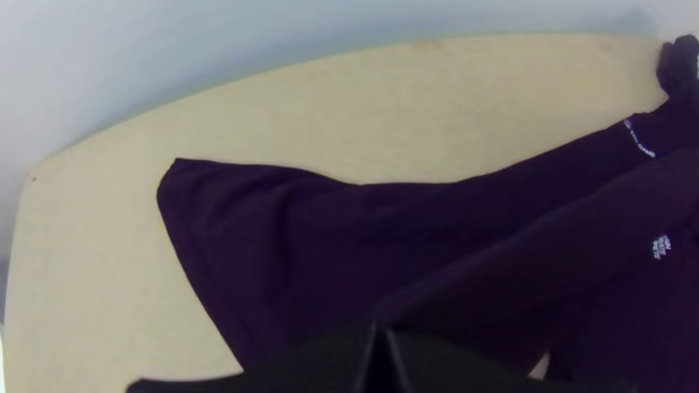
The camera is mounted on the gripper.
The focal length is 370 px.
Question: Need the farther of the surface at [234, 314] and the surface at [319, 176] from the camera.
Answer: surface at [319, 176]

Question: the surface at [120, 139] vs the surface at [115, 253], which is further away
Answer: surface at [120, 139]

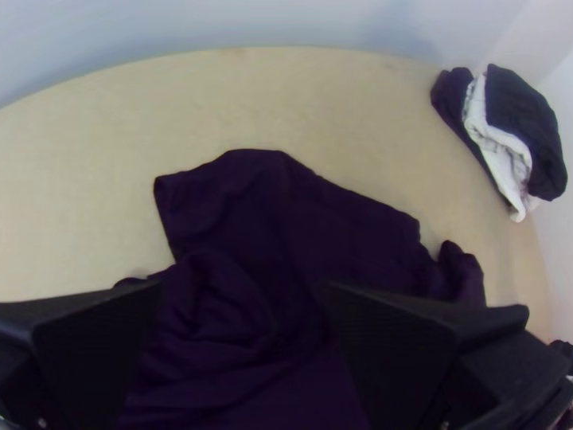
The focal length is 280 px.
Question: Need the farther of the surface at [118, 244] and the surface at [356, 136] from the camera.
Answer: surface at [356, 136]

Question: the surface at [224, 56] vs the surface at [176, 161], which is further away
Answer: surface at [224, 56]

